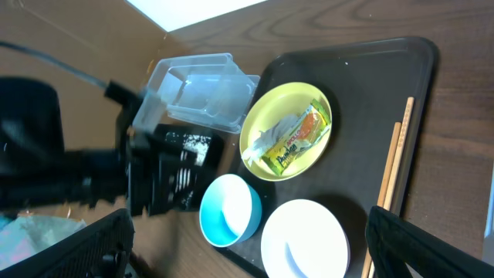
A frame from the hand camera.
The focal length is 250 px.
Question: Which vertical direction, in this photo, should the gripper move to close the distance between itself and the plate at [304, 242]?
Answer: down

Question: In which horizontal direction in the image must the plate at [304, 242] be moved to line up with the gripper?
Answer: left

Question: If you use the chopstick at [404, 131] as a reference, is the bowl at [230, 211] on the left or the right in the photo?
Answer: left

